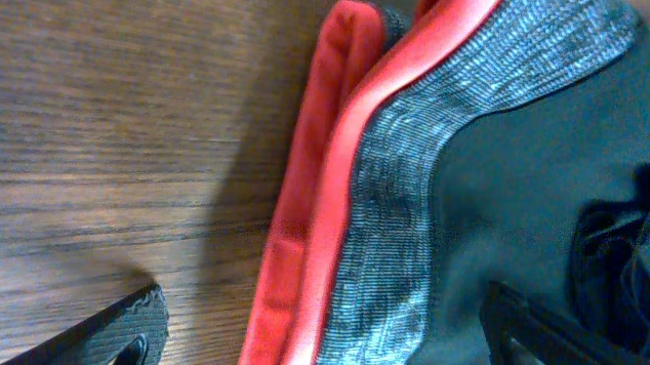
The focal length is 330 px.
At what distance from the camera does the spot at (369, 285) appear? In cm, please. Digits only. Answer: 9.5
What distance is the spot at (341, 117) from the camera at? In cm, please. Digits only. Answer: 8.5
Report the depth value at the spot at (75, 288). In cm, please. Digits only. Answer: 8.9
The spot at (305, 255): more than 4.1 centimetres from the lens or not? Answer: Yes.
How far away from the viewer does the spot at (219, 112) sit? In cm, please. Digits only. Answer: 9.5
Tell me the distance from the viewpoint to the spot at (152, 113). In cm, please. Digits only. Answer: 8.8
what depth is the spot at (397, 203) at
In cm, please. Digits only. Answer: 10.1
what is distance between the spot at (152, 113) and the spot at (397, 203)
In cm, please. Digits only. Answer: 7.3
